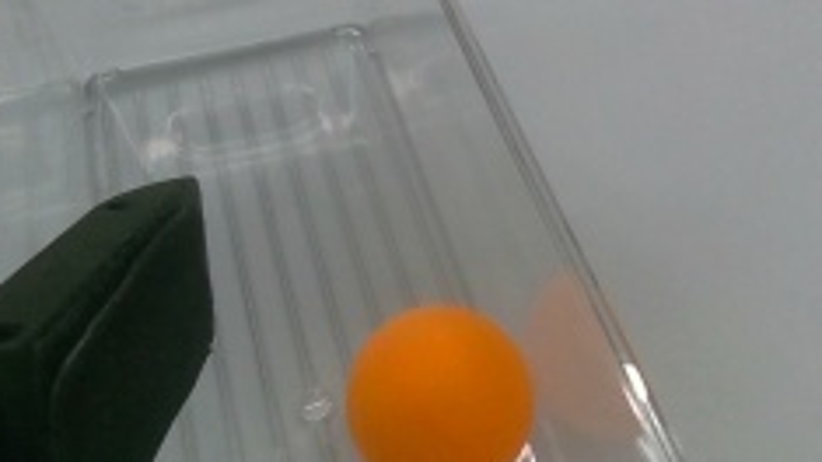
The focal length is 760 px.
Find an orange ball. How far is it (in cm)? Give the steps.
Pixel: (442, 383)
Opposite edges: (348, 404), (529, 404)
Size in pixels = 529 - 348 = 181 px
Physical size: about 3.8 cm
Distance from the camera = focal length * physical size / size in pixels = 760 * 3.8 / 181 = 16.0 cm
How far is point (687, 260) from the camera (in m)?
0.216
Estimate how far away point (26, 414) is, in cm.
6.3
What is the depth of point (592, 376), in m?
0.195
